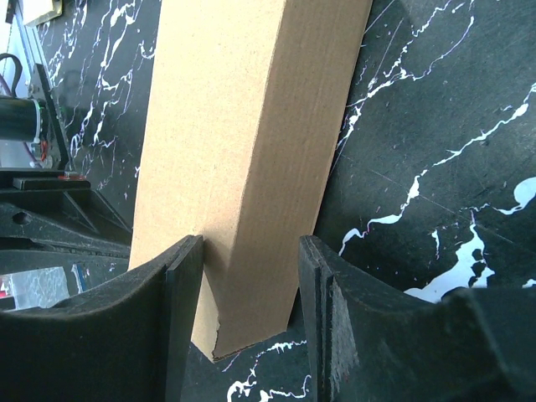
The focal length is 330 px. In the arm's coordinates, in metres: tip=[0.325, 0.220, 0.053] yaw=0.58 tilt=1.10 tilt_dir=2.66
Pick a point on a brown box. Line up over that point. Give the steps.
Brown box: at (252, 75)
Spot straight below the gripper: (250, 241)
Offset right in the image ~ 0.017 m
Offset up in the image ~ 0.066 m
Image right, in the arm's axes = (cos(yaw), sin(yaw)) = (cos(0.58), sin(0.58)) = (0.836, 0.548)
Image up, in the arm's axes = (-sin(yaw), cos(yaw)) = (-0.548, 0.836)
Move = offset right * image right + offset up * image up = 0.017 * (0.836, 0.548) + 0.066 * (-0.548, 0.836) = (-0.022, 0.064) m
Goal = tip + move = (0.325, 0.220) + (-0.022, 0.064) = (0.303, 0.284) m
Distance to move = sqrt((-0.022)**2 + 0.064**2) = 0.068 m
Lined up already (within 0.02 m)? 0.068 >= 0.02, so no
